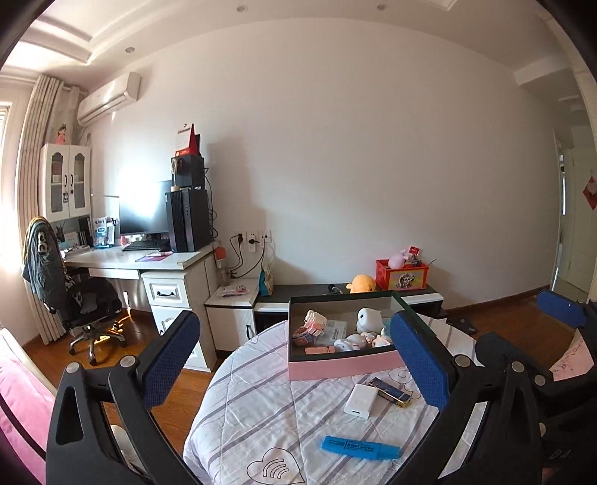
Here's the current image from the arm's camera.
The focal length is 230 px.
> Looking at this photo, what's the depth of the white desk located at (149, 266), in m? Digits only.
1.066
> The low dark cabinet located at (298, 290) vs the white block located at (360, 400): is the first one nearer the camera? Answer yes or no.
No
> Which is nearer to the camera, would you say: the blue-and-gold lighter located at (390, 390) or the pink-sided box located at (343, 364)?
blue-and-gold lighter
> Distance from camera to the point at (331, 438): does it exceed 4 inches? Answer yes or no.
Yes
